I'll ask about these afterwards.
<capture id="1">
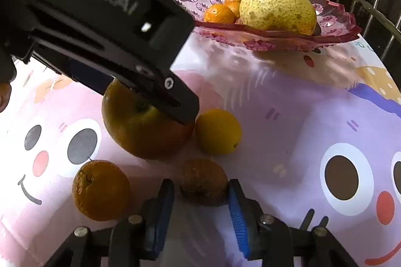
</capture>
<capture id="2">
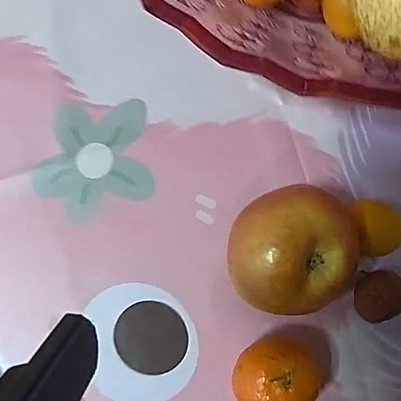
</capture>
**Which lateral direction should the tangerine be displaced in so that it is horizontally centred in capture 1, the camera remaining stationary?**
Right

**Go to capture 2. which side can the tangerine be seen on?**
Right

